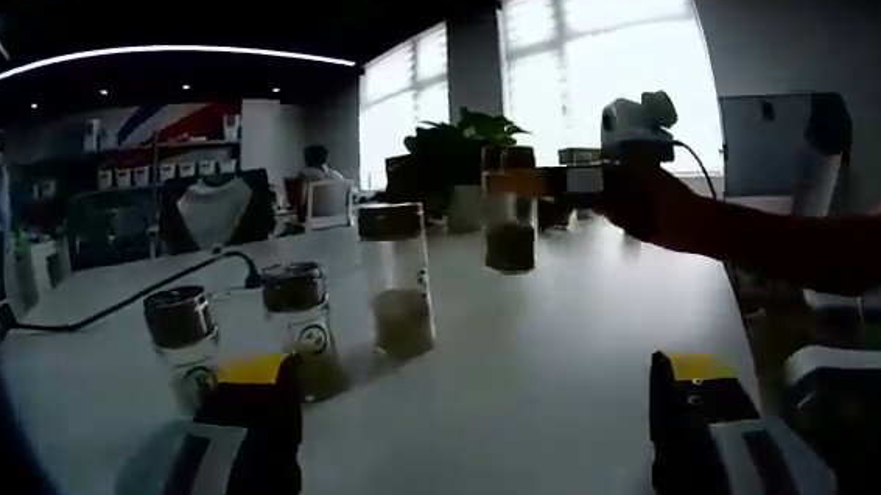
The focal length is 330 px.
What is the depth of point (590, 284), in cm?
40.0
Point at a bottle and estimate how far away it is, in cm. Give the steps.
Pixel: (509, 212)
Endpoints: (508, 147), (508, 273)
Span in pixels = 273 − 147 = 126 px
Physical span ≈ 11.8 cm
Distance from the camera = focal length × physical span / span in pixels = 330 × 11.8 / 126 = 30.9 cm
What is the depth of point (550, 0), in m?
2.325
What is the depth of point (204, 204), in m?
0.838
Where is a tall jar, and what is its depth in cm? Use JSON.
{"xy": [393, 232], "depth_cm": 23.5}
